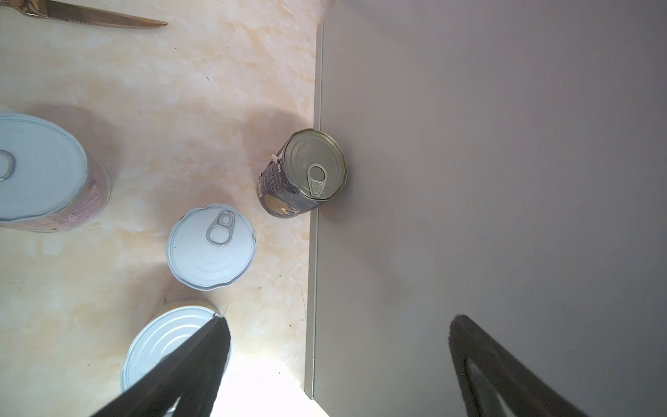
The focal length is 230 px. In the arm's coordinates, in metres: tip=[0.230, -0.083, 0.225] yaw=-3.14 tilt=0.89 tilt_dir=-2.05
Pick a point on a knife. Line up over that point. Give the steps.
Knife: at (90, 16)
Spot straight below the gripper: (242, 294)
Gap right in the image ≈ -0.187 m
Gap up in the image ≈ 0.272 m
Image right, in the arm's axes = (cos(yaw), sin(yaw)) = (cos(-3.14), sin(-3.14)) = (-1.000, -0.002)
Image up, in the arm's axes = (-sin(yaw), cos(yaw)) = (0.002, -1.000)
Move = gap right × image right + gap up × image up = -0.187 × (-1.000, -0.002) + 0.272 × (0.002, -1.000) = (0.188, -0.272) m
Target = tip + move = (0.230, -0.083) + (0.188, -0.272) = (0.418, -0.355) m
Length of the move = √(0.188² + (-0.272)²) = 0.331 m
Already lined up (within 0.02 m)? 0.331 ≥ 0.02, so no
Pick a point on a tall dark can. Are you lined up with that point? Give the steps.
Tall dark can: at (310, 169)
Spot straight below the gripper: (242, 294)
Gap right in the image ≈ 0.035 m
Gap up in the image ≈ 0.116 m
Image right, in the arm's axes = (cos(yaw), sin(yaw)) = (cos(-3.14), sin(-3.14)) = (-1.000, -0.002)
Image up, in the arm's axes = (-sin(yaw), cos(yaw)) = (0.002, -1.000)
Move = gap right × image right + gap up × image up = 0.035 × (-1.000, -0.002) + 0.116 × (0.002, -1.000) = (-0.035, -0.116) m
Target = tip + move = (0.230, -0.083) + (-0.035, -0.116) = (0.195, -0.199) m
Length of the move = √((-0.035)² + (-0.116)²) = 0.121 m
Lined up (within 0.02 m)? 0.121 ≥ 0.02, so no
